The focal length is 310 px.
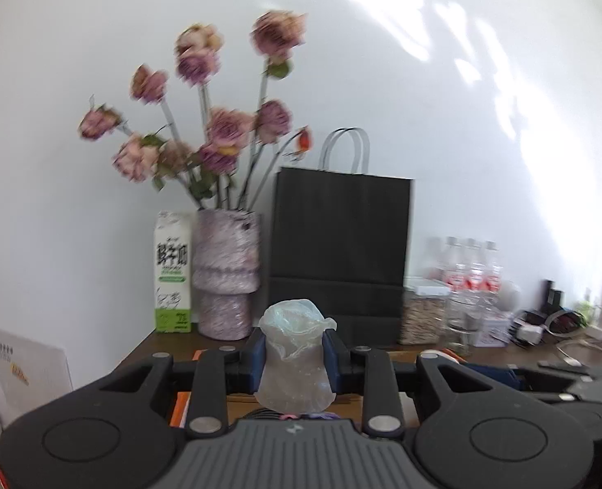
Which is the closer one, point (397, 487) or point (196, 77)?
point (397, 487)

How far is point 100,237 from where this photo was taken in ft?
2.015

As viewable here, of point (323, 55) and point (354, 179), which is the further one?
point (323, 55)

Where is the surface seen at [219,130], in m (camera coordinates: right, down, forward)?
(-0.118, -0.168, 0.418)

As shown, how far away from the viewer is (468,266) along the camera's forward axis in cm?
64.5

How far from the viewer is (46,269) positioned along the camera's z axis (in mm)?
605

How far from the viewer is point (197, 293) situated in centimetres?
57.1

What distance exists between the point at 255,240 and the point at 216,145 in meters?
0.192

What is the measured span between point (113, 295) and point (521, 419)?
77.0 cm

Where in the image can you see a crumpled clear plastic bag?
[296,354]

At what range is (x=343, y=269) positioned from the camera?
55.2 centimetres

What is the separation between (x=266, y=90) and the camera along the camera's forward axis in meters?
0.613

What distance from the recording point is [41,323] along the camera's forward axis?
2.013 ft

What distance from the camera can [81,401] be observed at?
2.09 inches

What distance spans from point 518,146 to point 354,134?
503mm

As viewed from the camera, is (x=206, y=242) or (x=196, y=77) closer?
(x=196, y=77)

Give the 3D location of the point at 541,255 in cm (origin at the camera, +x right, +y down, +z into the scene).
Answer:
(71.8, 2.3, 70.4)

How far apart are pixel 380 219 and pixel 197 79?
39.2 centimetres
